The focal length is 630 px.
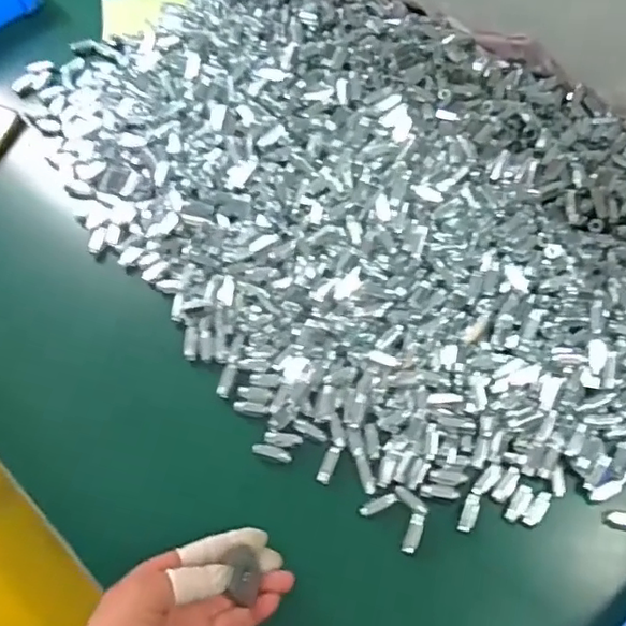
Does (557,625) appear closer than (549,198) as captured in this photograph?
Yes

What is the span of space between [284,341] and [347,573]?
18.7 cm

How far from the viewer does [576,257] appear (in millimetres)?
510

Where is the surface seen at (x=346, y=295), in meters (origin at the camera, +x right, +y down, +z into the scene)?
(0.029, -0.016, 0.527)

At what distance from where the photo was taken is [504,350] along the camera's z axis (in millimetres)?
498

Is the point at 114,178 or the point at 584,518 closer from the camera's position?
the point at 584,518

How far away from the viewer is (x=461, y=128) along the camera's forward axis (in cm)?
53.6

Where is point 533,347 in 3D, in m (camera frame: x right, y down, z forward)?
(0.176, 0.026, 0.495)

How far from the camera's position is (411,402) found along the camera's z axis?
505mm

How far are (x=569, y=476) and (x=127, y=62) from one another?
597 millimetres

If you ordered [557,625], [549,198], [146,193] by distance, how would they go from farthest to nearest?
[146,193] → [549,198] → [557,625]

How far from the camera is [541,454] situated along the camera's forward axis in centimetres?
47.4

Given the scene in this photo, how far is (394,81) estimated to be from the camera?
1.828 feet

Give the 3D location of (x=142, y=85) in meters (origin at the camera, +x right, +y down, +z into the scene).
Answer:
(-0.175, -0.237, 0.657)

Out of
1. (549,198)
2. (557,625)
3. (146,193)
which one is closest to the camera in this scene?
(557,625)

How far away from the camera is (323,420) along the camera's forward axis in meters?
0.515

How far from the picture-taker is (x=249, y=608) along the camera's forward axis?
1.409ft

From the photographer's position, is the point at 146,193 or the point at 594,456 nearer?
the point at 594,456

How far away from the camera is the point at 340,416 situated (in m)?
0.512

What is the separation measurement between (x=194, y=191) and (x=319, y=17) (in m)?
0.215

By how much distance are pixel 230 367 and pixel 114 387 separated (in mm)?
180

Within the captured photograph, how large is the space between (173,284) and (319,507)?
0.759 ft

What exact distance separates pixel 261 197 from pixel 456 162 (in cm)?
17.1
